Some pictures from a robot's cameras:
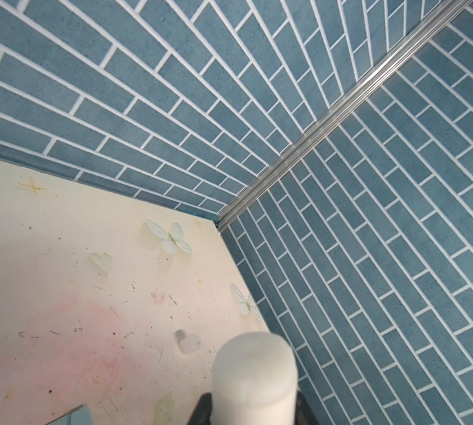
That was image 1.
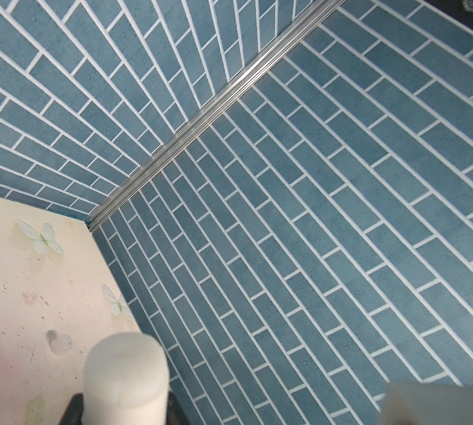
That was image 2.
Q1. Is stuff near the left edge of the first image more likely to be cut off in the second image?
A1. yes

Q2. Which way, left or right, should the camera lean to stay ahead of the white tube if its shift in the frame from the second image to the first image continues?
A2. right

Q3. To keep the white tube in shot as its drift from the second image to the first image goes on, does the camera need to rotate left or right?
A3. right

